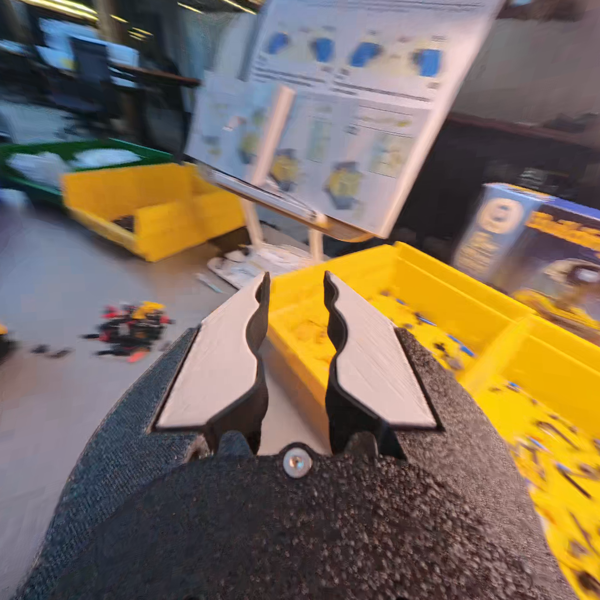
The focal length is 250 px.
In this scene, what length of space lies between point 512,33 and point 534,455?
145.27 inches

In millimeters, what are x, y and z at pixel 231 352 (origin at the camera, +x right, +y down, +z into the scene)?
(-23, 17, 83)

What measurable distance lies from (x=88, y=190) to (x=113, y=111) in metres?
3.512

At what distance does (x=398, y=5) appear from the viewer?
27.4cm

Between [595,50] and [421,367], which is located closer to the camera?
[421,367]

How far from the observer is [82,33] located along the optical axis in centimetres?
356.1

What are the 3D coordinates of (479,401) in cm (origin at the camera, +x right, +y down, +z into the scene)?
(23.5, 13.3, 32.9)

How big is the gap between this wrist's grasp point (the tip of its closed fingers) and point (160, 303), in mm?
319

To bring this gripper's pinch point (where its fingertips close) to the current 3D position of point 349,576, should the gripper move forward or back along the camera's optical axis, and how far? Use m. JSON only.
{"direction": "back", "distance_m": 0.114}

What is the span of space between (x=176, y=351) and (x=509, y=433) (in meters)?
0.384

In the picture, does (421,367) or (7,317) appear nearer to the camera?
(421,367)

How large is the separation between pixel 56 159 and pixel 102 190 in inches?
3.54

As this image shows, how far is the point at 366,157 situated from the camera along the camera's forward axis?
28.1cm

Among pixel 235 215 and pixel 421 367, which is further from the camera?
pixel 235 215

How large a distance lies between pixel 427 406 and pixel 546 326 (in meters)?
0.373

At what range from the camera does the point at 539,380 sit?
336 millimetres

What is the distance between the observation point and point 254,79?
356mm

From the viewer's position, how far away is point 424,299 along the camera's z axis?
44.2 centimetres

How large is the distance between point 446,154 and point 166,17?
6.446 m

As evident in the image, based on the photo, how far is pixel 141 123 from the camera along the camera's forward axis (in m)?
3.443

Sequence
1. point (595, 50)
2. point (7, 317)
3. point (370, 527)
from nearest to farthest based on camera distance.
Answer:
point (370, 527)
point (7, 317)
point (595, 50)

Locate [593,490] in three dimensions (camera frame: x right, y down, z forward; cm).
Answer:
(30.2, 19.6, 25.9)

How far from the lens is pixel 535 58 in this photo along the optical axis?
2256 millimetres

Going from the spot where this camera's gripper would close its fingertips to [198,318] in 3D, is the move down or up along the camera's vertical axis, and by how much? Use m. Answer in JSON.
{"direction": "down", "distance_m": 0.043}

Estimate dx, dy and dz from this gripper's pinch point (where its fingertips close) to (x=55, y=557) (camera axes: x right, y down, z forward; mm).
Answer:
(-41, 58, -110)

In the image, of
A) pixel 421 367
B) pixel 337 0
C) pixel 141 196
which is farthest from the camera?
pixel 141 196

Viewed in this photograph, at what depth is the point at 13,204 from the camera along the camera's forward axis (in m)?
0.550
